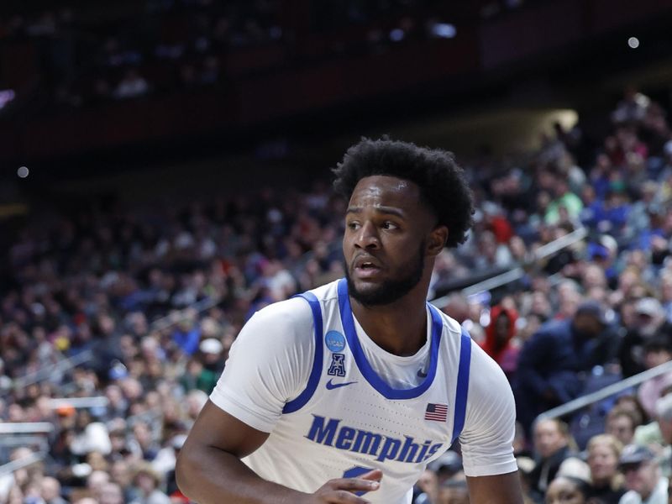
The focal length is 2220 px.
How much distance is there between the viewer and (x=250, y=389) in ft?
21.3

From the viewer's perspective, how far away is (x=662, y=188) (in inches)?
938

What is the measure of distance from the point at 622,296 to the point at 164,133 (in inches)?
1127

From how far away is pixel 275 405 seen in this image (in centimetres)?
661

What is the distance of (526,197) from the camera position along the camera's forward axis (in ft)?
93.6

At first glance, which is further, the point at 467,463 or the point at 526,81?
the point at 526,81

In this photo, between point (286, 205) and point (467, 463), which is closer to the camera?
point (467, 463)

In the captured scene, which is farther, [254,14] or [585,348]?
[254,14]

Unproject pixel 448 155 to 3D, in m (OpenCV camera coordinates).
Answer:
(0.37, -0.31, 7.27)

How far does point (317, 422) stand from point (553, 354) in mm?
9353

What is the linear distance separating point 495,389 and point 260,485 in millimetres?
1413

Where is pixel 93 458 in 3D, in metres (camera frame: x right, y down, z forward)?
(-2.23, 1.90, 20.45)

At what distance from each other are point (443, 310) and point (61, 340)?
44.8ft

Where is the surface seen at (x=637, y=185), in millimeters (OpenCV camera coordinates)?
(3441, -763, 25375)

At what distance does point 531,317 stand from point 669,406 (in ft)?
30.2

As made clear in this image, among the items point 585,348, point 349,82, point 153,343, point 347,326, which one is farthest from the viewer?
point 349,82

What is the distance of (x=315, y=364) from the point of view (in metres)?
6.75

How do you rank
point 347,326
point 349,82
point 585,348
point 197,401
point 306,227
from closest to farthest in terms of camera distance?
point 347,326
point 585,348
point 197,401
point 306,227
point 349,82

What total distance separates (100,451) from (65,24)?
2786 centimetres

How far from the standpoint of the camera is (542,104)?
134 ft

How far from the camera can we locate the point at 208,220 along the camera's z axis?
40625 millimetres

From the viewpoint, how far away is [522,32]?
3744 centimetres

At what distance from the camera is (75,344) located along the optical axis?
110 feet
